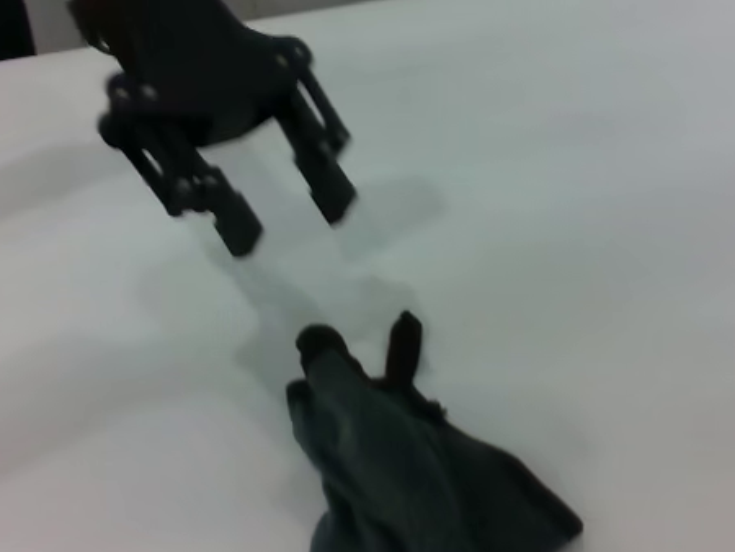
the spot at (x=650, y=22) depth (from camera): 0.708 m
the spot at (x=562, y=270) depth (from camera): 0.496 m
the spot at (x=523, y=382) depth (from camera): 0.436 m
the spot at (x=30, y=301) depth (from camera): 0.505 m
